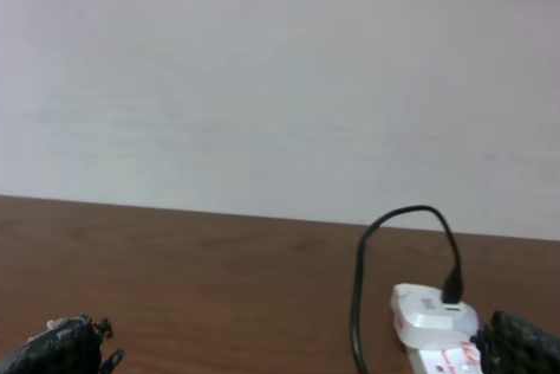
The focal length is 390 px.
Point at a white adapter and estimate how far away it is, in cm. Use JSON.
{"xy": [435, 326], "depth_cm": 33.6}
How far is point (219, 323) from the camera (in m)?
0.403
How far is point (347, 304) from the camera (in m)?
0.445
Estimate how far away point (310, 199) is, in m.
0.629
